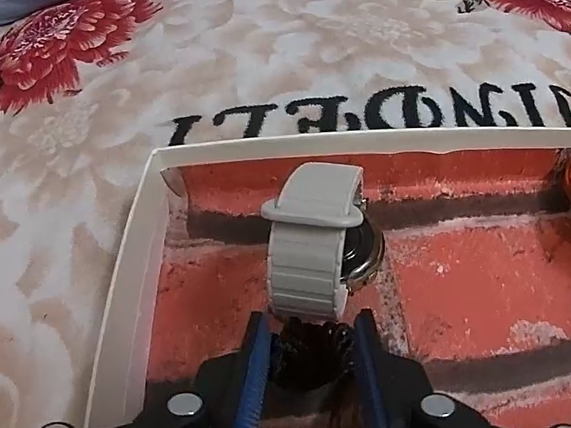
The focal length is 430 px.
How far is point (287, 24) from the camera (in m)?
0.33
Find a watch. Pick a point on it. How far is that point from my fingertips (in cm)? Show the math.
Where the fingertips would meet: at (309, 331), depth ≈ 13.1 cm
Watch: at (323, 245), depth ≈ 11.7 cm
Forward = object depth - fingertip depth = 11.7 - 13.1 = -1.4 cm
Right of the fingertips ≈ 0.4 cm
Down from the fingertips ≈ -2.8 cm
Straight-line distance = sqrt(forward^2 + right^2 + down^2) = sqrt((-1.4)^2 + 0.4^2 + (-2.8)^2) = 3.2 cm
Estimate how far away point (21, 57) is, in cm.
34.9
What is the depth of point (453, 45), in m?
0.30
